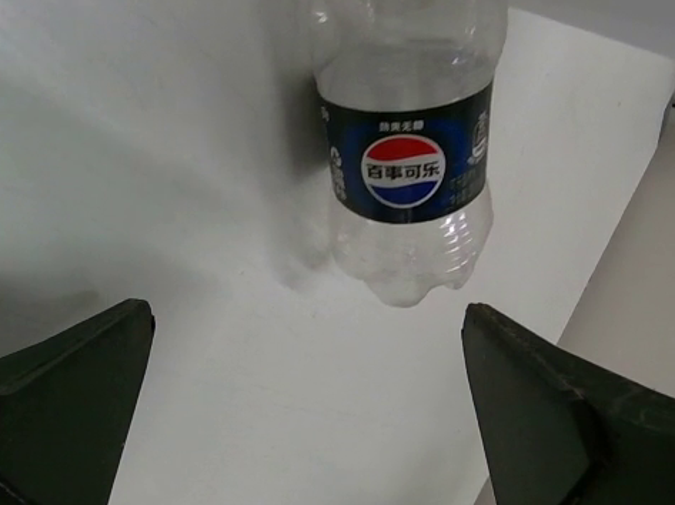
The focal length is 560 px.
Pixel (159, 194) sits 6.2 inches from the camera.
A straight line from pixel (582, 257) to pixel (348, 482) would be 20.2 inches long.
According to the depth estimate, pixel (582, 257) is 29.7 inches from the camera.
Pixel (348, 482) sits 15.1 inches from the camera.
